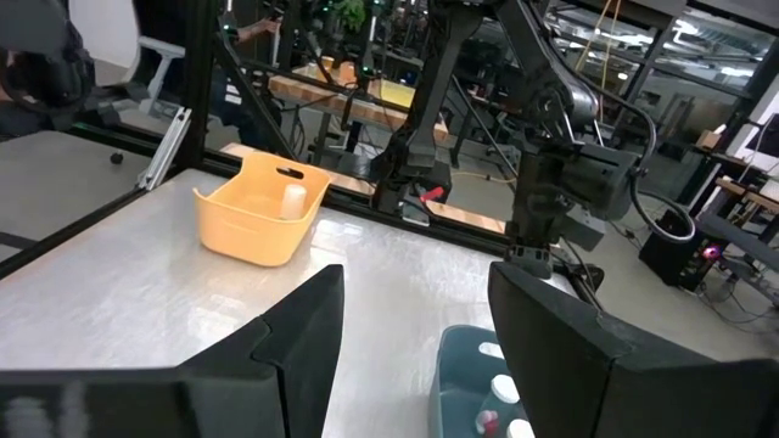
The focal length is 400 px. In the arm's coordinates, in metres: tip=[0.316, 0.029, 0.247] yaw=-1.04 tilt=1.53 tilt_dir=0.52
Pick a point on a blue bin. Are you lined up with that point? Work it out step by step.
Blue bin: at (469, 377)
Going straight down, the gripper lands: below the image
Offset right in the image: about 0.142 m
Offset up in the image: about 0.216 m
Image right, in the arm's axes = (cos(yaw), sin(yaw)) = (cos(-1.04), sin(-1.04)) = (0.506, -0.862)
Image up, in the arm's axes = (-sin(yaw), cos(yaw)) = (0.862, 0.506)
Move = offset right * image right + offset up * image up = 0.142 * (0.506, -0.862) + 0.216 * (0.862, 0.506) = (0.258, -0.013) m
New position = tip + move = (0.316, 0.029) + (0.258, -0.013) = (0.574, 0.016) m
Distance to move = sqrt(0.258^2 + (-0.013)^2) = 0.258 m
Lined up (within 0.02 m)? 0.258 >= 0.02, so no
